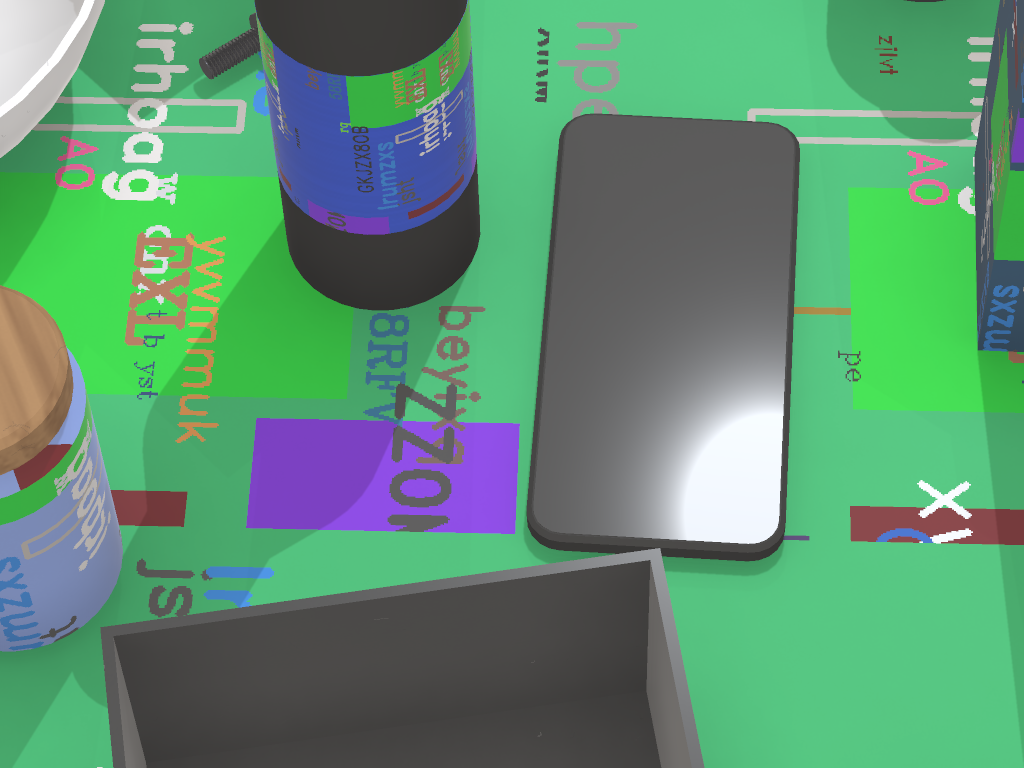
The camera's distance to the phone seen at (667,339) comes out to 97.8 centimeters.
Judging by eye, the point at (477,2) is 106.0 centimeters from the camera.
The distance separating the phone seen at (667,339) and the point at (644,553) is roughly 13.3 centimeters.
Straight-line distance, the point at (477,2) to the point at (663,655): 28.5 centimeters.
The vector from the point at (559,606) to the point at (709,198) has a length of 18.4 centimeters.
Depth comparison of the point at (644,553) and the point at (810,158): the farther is the point at (810,158).
